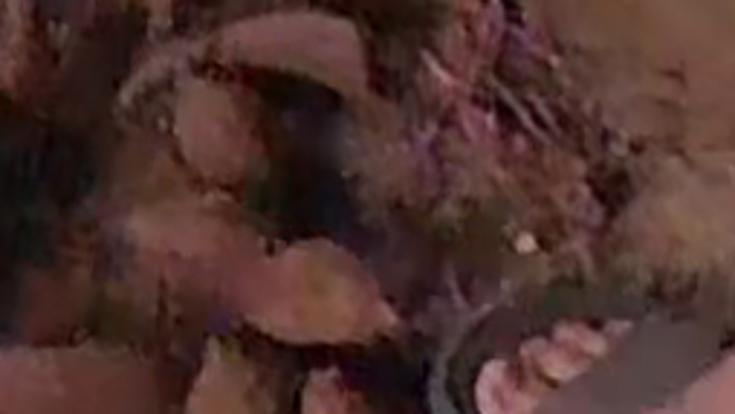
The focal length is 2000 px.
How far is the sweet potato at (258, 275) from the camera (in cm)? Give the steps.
Opposite edges: (116, 229), (401, 323)
Actual size ≈ 13.9 cm
Apparent size = √((401 − 116)² + (323 − 229)²) = 300 px
Distance from the camera = focal length × actual size ÷ apparent size = 2000 × 13.9 ÷ 300 = 92.7 cm
